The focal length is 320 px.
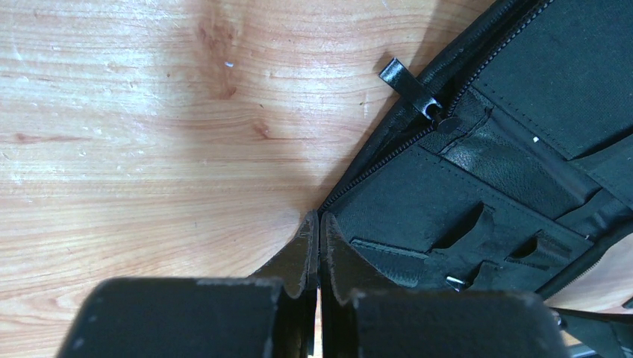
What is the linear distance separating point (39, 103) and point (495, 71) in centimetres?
16.2

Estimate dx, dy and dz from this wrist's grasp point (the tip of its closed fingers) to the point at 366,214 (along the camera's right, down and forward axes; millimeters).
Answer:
(23, -2, 10)

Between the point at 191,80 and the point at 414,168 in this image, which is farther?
the point at 414,168

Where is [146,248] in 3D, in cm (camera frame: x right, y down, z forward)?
(-7.6, 2.9, 13.9)

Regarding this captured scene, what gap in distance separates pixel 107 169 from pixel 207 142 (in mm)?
36

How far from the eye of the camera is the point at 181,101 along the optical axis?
10.9 centimetres

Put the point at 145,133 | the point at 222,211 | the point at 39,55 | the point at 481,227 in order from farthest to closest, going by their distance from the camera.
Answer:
1. the point at 481,227
2. the point at 222,211
3. the point at 145,133
4. the point at 39,55

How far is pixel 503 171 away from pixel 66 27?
0.18 meters

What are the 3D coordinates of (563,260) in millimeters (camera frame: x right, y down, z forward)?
(167, 54, 221)

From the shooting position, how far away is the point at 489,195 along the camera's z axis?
169mm

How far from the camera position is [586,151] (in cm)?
16.5

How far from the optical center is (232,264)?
6.22 inches

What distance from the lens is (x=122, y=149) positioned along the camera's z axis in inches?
4.44

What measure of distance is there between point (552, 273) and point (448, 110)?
18.2 centimetres

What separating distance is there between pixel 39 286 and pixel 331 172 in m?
0.13

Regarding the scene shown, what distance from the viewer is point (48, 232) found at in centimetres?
12.3

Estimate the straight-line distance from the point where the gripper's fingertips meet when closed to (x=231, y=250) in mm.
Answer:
45

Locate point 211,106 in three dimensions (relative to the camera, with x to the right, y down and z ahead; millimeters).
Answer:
(-39, -27, 113)

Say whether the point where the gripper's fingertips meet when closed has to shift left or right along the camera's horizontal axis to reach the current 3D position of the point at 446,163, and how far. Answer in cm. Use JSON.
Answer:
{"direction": "right", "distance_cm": 5.9}

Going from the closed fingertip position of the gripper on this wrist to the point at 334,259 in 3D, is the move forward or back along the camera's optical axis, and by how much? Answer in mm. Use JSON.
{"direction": "back", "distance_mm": 59}

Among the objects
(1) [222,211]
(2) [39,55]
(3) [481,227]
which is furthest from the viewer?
(3) [481,227]

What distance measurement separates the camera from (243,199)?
0.14 metres

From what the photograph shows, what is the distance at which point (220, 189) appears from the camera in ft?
0.44

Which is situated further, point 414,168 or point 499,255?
point 499,255

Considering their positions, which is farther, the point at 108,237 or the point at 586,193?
the point at 586,193

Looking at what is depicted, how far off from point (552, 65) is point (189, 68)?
0.14 m

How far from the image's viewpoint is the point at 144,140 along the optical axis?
0.11m
